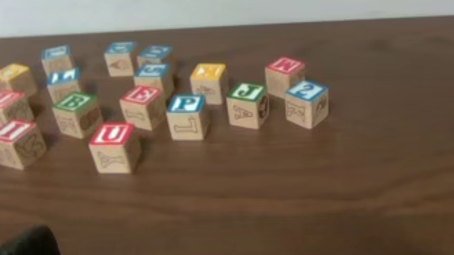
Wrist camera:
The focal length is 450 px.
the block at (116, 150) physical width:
3.9 cm
